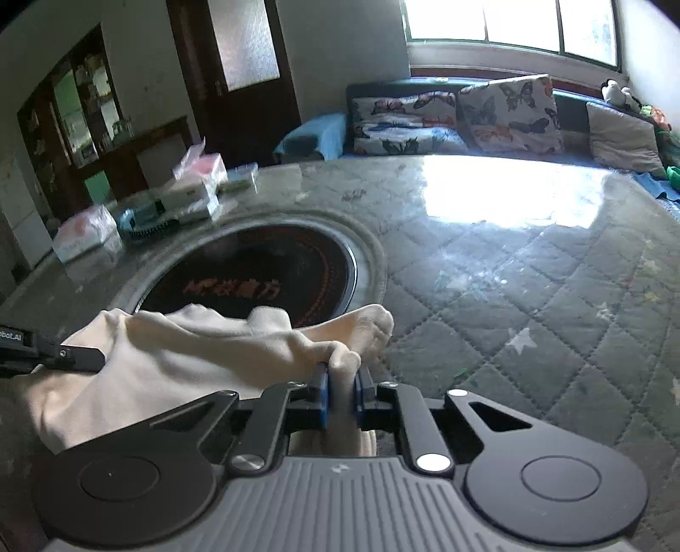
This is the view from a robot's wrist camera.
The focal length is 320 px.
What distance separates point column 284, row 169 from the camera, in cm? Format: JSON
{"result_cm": 53.5}
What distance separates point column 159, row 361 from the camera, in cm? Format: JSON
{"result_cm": 18.6}
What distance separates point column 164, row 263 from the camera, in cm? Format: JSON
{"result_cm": 35.8}
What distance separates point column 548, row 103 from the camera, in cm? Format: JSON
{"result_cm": 128.7}
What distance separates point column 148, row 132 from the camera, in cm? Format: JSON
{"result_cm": 178.2}
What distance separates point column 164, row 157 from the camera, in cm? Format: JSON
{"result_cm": 215.6}
